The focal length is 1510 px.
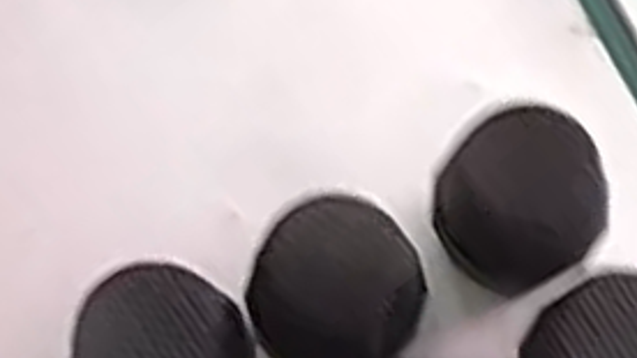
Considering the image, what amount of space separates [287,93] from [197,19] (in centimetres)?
4.0

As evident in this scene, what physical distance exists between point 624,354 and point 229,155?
139 millimetres

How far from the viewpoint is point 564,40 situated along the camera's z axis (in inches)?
18.57

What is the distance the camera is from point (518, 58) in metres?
0.47

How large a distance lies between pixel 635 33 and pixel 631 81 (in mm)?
17

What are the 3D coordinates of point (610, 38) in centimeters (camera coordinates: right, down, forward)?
(9.1, -4.4, 47.3)

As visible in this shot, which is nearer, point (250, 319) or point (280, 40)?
point (250, 319)

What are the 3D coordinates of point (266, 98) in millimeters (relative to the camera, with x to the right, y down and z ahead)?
(-16, -25, 470)

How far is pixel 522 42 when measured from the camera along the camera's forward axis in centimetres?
47.2

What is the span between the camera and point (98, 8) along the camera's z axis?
1.598ft

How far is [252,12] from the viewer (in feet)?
1.58

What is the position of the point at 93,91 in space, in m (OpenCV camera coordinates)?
(-0.071, -0.027, 0.477)

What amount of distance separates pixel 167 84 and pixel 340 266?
106 mm

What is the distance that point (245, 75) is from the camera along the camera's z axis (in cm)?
47.3

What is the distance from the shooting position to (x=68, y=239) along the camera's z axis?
1.511 feet

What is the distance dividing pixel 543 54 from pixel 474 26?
23 mm

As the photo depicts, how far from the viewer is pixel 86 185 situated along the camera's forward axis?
466 millimetres

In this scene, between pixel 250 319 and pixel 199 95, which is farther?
pixel 199 95

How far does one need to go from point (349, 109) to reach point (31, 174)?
0.10m

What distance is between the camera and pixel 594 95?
0.47 m
